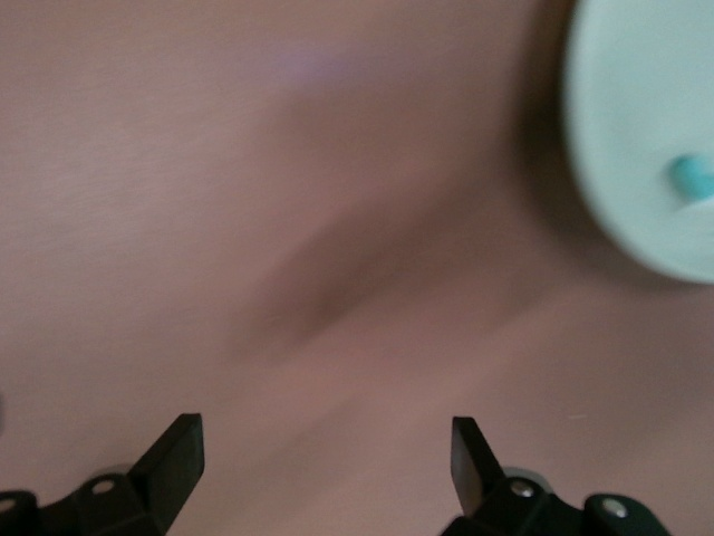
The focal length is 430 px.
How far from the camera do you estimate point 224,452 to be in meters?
0.238

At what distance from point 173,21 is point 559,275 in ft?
0.690

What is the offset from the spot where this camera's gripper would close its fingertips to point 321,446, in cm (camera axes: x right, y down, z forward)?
(-1.1, 4.0, 7.9)

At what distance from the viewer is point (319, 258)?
0.207 meters

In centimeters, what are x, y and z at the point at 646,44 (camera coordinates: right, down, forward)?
(12.3, -9.7, 18.3)

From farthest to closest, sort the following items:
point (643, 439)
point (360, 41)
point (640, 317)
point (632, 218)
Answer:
point (643, 439)
point (640, 317)
point (632, 218)
point (360, 41)

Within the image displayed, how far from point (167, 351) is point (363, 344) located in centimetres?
9.8

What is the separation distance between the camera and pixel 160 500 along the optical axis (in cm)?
11.7

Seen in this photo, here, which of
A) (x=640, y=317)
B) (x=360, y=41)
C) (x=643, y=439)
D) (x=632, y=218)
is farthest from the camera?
(x=643, y=439)

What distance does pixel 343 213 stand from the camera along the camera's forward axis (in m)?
0.201

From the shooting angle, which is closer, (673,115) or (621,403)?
(673,115)

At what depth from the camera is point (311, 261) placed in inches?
8.15

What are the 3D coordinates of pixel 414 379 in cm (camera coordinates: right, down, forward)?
(3.0, 5.9, 23.4)

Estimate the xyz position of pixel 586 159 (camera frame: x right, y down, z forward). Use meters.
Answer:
(0.095, -0.046, 0.180)

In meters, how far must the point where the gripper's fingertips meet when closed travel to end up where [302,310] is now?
0.067

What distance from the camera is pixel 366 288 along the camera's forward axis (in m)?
0.214

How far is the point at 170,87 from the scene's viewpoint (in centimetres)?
17.7

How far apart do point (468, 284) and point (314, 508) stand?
6.42 inches

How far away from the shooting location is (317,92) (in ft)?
0.600

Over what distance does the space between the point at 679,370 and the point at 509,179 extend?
0.530 feet

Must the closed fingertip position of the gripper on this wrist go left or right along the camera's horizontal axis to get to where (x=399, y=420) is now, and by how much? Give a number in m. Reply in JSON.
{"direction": "right", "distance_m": 0.033}

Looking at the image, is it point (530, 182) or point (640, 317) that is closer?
point (530, 182)

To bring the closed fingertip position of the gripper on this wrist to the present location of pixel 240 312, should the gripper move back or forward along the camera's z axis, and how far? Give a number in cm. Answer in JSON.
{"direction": "forward", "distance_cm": 4.8}

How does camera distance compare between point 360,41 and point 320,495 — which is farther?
point 320,495

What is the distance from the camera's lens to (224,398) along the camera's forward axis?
226 mm

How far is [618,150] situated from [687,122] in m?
0.036

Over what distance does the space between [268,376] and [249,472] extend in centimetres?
6.4
